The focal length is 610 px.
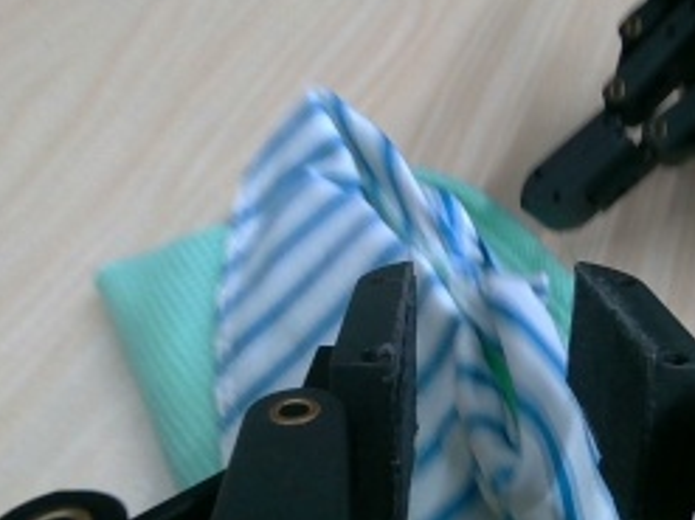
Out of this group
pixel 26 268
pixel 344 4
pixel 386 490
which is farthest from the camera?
pixel 344 4

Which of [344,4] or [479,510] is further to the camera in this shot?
[344,4]

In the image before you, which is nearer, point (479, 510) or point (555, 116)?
point (479, 510)

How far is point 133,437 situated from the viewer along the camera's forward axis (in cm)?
18.9

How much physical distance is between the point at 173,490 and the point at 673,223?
0.214 meters

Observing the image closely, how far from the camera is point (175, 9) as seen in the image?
0.308m

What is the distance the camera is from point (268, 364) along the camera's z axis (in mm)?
162

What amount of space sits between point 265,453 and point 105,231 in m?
0.186

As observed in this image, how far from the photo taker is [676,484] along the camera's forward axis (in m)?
0.070

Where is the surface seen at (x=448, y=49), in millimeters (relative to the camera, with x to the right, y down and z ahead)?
(51, -105, 303)

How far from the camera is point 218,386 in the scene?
7.09 inches

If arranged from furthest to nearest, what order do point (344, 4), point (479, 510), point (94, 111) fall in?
point (344, 4) → point (94, 111) → point (479, 510)

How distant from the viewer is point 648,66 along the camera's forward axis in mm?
178

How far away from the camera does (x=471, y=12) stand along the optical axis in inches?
12.63

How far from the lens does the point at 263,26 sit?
0.305 metres

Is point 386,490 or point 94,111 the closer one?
point 386,490

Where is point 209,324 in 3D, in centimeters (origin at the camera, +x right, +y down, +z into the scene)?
(-4.4, 2.1, 20.7)

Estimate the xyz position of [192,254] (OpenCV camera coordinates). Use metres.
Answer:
(-0.052, -0.002, 0.221)

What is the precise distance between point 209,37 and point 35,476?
201 mm

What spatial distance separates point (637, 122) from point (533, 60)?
0.408 feet

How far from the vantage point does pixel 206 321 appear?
208 millimetres

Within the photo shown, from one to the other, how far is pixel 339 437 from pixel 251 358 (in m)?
0.104
